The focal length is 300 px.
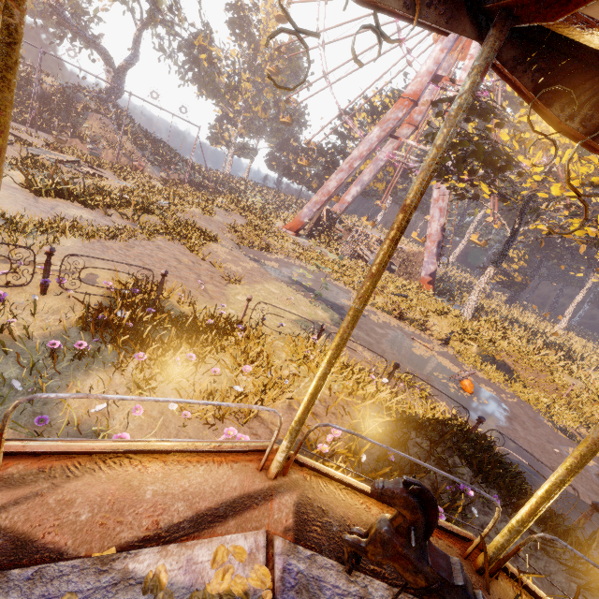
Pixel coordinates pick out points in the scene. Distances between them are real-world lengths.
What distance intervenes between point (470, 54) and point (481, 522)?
3432 cm

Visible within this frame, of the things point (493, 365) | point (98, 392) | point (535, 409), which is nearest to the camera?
point (98, 392)

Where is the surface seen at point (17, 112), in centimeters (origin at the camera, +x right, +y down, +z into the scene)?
(-2435, -1611, 2584)

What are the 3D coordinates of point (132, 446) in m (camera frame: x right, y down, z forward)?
(-1.24, 1.09, 2.22)

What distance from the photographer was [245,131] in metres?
63.5

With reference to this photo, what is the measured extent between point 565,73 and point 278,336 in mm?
6835

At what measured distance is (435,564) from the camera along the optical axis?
1.81 metres

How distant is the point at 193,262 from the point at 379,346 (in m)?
7.90

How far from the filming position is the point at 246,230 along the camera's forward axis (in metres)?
21.5

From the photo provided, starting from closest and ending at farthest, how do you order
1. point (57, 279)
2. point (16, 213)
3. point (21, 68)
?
point (57, 279), point (16, 213), point (21, 68)

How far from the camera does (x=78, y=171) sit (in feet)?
59.2

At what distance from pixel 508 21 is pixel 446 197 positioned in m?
29.1

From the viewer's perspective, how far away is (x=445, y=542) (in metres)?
2.66

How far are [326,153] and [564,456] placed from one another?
44277mm

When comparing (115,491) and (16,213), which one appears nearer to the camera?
(115,491)

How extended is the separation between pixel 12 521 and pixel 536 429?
46.6 ft

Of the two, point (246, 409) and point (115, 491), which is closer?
point (115, 491)

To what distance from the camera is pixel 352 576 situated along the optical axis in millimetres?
2166

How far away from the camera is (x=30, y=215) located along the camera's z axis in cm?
832

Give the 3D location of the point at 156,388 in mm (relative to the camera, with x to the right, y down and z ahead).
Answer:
(-2321, 1454, 4871)

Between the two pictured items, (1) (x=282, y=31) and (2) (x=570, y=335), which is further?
(2) (x=570, y=335)

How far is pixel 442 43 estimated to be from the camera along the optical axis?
26172 mm

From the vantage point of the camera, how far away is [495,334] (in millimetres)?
17266
